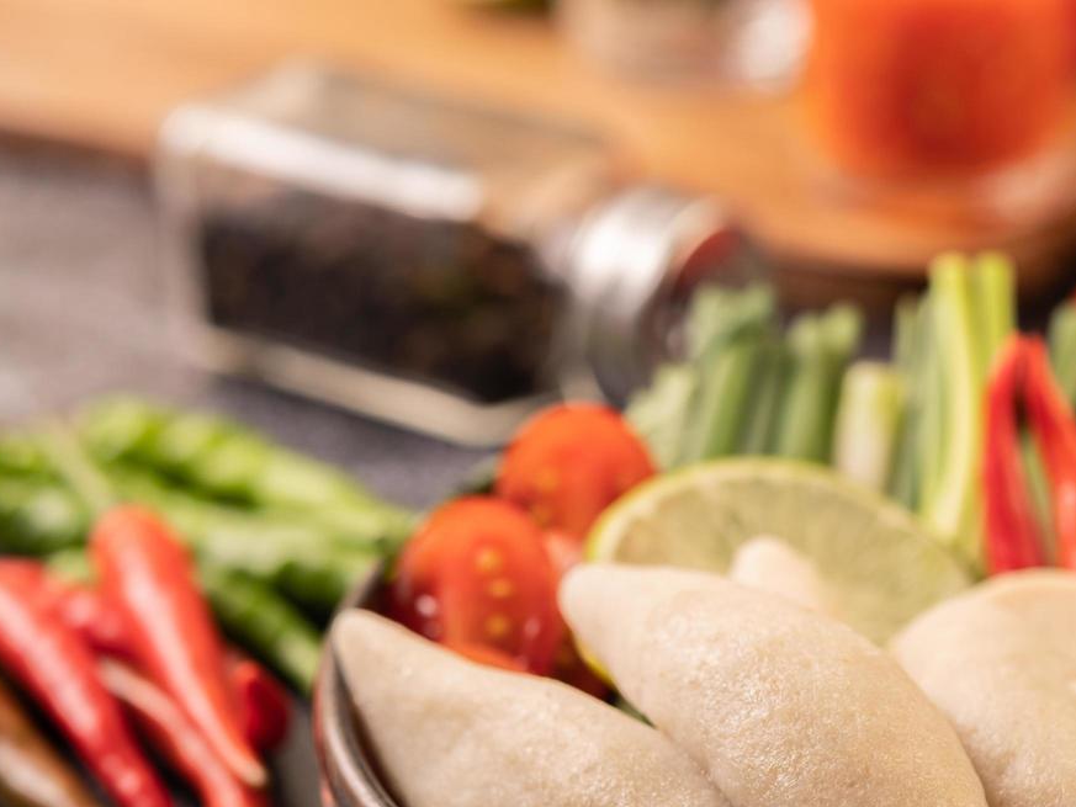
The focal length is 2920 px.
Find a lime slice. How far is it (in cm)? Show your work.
Position in the image: (798, 516)
Endpoints: (611, 505), (971, 574)
Size in pixels = √((971 − 611)² + (574 − 505)²) = 367 px
Real size ≈ 5.5 cm
Distance from the camera = focal length × real size ÷ size in pixels = 2920 × 5.5 ÷ 367 = 43.8 cm
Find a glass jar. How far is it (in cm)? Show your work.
Position in the image: (423, 249)
Endpoints: (162, 206), (749, 276)
Size in pixels = √((749 − 162)² + (276 − 206)²) = 591 px
Real size ≈ 11.7 cm
Distance from the camera = focal length × real size ÷ size in pixels = 2920 × 11.7 ÷ 591 = 57.8 cm
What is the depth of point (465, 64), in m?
0.730
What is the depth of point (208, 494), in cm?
52.1
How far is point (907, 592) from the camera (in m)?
0.438
